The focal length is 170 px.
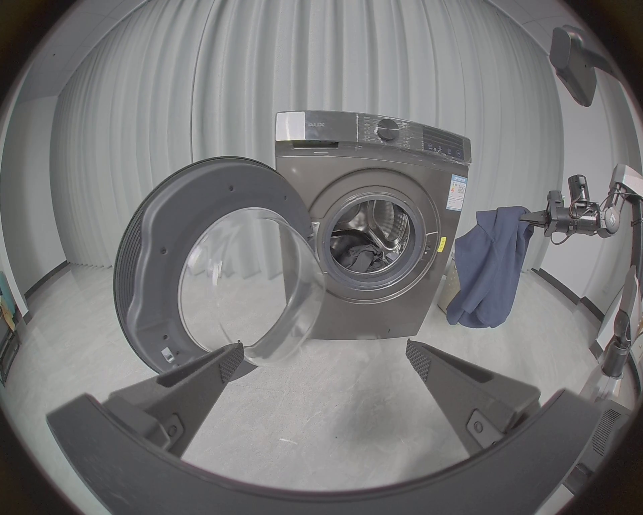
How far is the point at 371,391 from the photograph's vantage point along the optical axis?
20.33 inches

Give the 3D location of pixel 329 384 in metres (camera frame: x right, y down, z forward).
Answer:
(0.030, 0.465, 0.548)

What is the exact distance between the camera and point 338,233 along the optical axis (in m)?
0.82

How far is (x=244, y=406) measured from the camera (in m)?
0.44

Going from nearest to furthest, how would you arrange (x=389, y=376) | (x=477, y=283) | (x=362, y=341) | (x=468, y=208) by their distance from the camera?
(x=477, y=283), (x=389, y=376), (x=362, y=341), (x=468, y=208)

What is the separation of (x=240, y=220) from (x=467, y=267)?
53.2 cm

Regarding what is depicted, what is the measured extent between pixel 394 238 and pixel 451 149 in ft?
1.63

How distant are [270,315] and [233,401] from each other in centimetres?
41.0

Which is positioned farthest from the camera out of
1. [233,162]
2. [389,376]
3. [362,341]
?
[362,341]

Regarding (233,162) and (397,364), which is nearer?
(233,162)

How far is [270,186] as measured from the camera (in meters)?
0.29

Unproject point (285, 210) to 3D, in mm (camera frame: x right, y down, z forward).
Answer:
(-75, -97, 352)

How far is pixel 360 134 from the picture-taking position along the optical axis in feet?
1.25

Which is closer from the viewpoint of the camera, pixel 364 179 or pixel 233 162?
pixel 233 162

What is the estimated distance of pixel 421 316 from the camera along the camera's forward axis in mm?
657

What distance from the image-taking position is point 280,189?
321 millimetres

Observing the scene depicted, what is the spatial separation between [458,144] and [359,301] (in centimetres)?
61.9

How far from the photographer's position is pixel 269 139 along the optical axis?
811mm

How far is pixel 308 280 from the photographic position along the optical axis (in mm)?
408

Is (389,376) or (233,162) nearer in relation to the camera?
(233,162)

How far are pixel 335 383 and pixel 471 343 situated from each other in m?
0.71

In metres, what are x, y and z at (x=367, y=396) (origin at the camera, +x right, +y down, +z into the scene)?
(0.162, 0.493, 0.498)

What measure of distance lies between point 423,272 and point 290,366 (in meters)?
0.62
